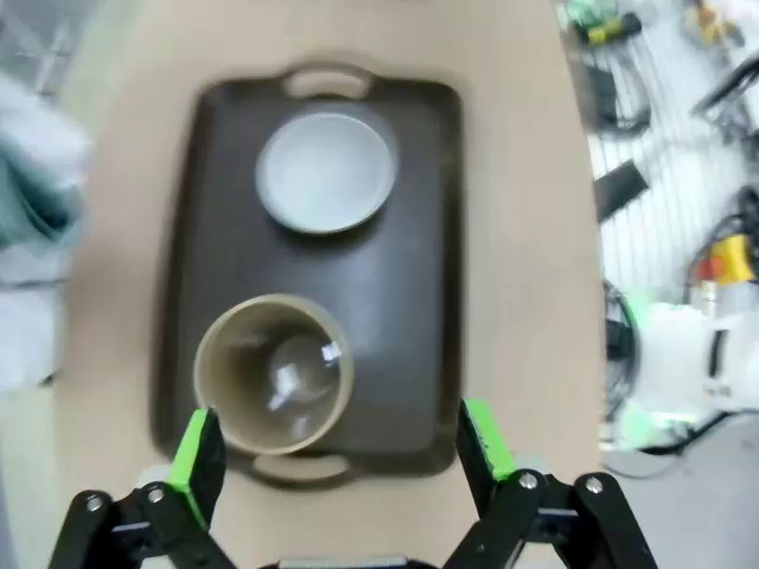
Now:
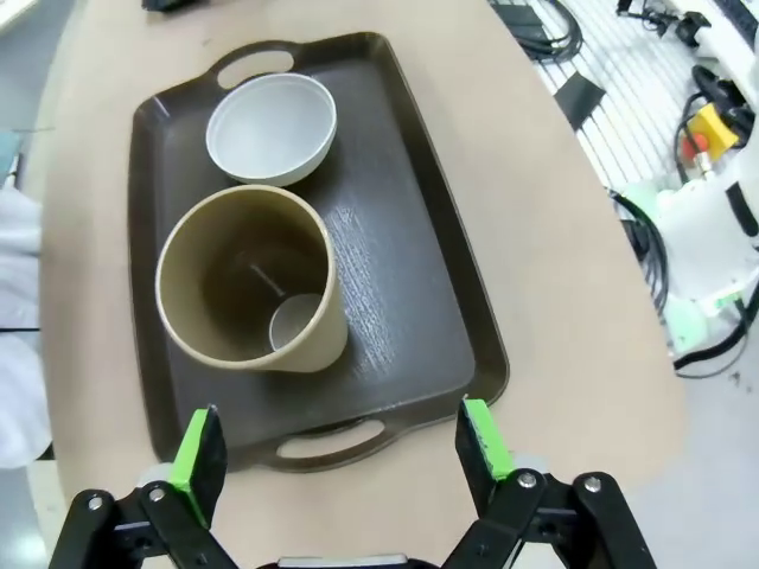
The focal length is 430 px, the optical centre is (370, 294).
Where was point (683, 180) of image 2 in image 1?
[685, 299]
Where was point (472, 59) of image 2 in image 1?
[533, 141]
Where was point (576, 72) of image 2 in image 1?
[630, 159]
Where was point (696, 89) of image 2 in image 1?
[736, 210]
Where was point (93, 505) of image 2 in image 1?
on the gripper
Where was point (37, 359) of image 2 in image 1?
[53, 309]
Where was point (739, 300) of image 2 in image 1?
[691, 426]
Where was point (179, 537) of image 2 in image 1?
on the gripper
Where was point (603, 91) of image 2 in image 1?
[647, 187]
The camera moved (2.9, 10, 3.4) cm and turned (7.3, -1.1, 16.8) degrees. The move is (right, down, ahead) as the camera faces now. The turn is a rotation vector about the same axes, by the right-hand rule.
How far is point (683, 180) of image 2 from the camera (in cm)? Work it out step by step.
Match in image 1: (685, 299)
Lens distortion: too large to triangulate
Estimated depth: about 47.2 cm
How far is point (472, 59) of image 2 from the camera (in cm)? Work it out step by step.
Match in image 1: (533, 141)
Lens distortion: too large to triangulate
Estimated depth: about 42.1 cm
